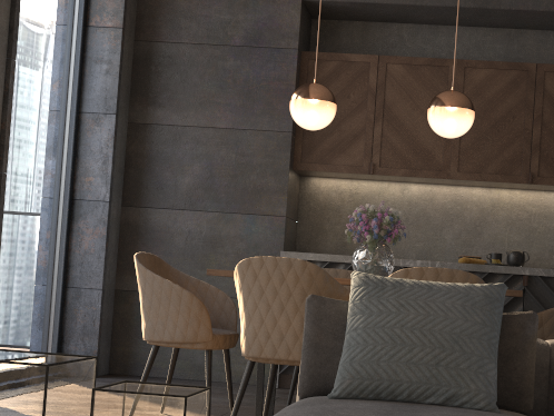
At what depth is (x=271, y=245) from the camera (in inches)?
275

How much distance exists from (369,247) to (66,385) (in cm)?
337

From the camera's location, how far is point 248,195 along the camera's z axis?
23.1ft

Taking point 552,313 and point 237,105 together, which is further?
point 237,105

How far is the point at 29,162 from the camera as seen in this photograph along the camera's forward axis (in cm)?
634

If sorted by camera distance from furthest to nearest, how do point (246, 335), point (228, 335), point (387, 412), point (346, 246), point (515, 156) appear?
1. point (346, 246)
2. point (515, 156)
3. point (228, 335)
4. point (246, 335)
5. point (387, 412)

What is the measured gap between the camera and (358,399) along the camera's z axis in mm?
2981

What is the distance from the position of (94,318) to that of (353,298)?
3934mm

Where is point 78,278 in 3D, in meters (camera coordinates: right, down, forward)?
(-1.35, 0.49, 6.87)

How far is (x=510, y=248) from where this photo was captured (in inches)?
282

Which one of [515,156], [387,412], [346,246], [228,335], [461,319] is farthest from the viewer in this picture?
[346,246]

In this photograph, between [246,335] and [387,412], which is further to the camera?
[246,335]

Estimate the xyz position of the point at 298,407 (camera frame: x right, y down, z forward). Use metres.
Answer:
(0.06, 0.58, 2.84)

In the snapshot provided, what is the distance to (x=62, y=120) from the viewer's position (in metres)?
6.81

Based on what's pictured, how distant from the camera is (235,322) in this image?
203 inches

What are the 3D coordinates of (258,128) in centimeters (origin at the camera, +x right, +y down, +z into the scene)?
(-12, -56, 708)

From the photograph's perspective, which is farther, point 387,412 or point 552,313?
point 552,313

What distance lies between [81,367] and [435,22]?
6.19 m

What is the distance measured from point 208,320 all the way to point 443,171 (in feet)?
9.11

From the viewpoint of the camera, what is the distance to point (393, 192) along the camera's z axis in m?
7.35

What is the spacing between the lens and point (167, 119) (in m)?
7.21

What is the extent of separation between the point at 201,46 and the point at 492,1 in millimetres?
2087

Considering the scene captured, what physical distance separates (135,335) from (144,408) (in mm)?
5686
